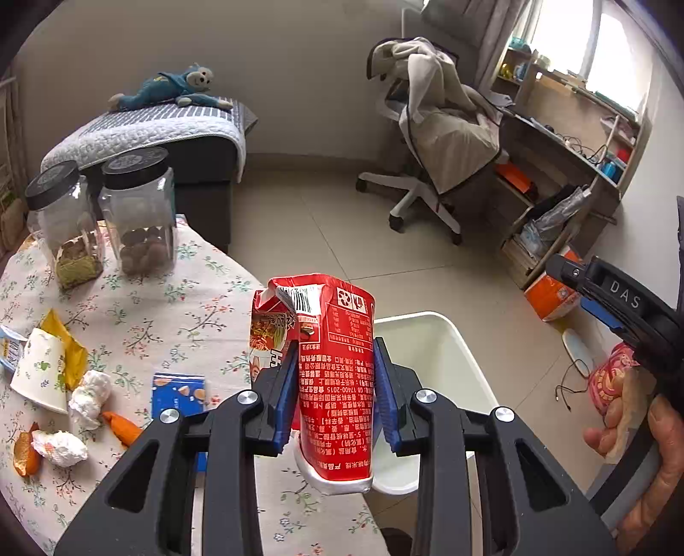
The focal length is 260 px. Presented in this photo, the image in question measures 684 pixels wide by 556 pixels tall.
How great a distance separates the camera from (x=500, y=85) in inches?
42.16

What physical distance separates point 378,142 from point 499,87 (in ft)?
3.152

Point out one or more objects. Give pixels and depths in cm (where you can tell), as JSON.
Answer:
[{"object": "flowered tabletop", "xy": [141, 308], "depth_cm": 26.8}, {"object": "small blue packet", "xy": [178, 394], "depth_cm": 20.3}, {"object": "yellow wrapper", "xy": [71, 347]}, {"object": "red carton", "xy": [331, 377], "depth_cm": 9.4}, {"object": "white bin", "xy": [432, 342], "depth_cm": 40.8}, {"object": "flattened white paper cup", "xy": [41, 370]}]

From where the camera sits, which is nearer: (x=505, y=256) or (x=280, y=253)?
(x=280, y=253)

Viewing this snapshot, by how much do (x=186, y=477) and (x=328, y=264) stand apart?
77.6 centimetres

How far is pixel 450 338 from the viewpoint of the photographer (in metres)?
0.383

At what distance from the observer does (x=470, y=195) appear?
1.341 m

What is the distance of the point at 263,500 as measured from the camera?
0.174 meters

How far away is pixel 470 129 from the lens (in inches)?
27.68

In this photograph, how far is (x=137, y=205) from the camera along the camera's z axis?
23.4 centimetres

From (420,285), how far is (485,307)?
29.1cm

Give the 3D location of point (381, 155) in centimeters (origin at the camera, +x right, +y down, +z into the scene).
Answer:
(25.0, -71.9, 134.5)

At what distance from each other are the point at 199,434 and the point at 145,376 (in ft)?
0.763

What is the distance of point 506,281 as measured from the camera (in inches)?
41.67

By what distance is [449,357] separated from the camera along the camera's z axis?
1.260 feet

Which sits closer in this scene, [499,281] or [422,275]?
[422,275]

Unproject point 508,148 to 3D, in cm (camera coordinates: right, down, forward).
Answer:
(98.5, -77.5, 113.7)

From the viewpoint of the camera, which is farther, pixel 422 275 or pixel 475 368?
pixel 422 275
